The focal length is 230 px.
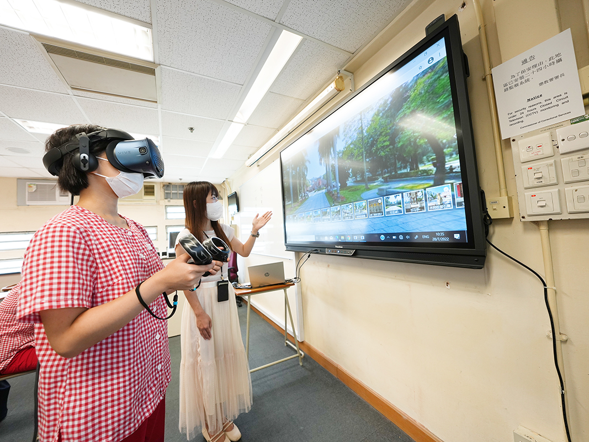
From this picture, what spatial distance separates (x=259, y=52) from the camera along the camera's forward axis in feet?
5.72

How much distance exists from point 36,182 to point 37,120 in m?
3.60

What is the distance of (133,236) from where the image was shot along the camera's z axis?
2.70 ft

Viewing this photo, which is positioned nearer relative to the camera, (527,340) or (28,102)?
(527,340)

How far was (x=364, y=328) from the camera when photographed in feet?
6.06

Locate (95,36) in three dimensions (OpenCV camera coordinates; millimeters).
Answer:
(-1368, -1264, 1561)

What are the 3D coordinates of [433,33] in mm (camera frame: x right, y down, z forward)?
(703, -951, 1190)

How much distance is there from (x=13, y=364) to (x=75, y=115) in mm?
2407

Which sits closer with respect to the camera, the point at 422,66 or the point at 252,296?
the point at 422,66

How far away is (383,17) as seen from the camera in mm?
1500

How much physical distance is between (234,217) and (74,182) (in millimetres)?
4516

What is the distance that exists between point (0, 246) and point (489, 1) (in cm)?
808

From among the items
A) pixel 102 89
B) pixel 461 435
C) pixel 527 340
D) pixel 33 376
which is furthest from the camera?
pixel 33 376

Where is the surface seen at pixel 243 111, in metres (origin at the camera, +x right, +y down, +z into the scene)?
(-0.60, -1.25, 2.65)

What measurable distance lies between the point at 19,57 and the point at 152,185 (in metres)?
4.59

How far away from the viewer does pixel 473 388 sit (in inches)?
47.3

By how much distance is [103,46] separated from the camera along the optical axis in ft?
5.37

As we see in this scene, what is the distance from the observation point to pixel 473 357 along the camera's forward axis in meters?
1.19

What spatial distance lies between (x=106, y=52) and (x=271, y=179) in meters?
2.05

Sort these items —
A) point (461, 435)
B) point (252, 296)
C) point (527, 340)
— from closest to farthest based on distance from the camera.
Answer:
point (527, 340), point (461, 435), point (252, 296)

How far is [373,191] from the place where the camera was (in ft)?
5.11

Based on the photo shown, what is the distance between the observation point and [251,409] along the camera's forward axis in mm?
1796

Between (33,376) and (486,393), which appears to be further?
(33,376)
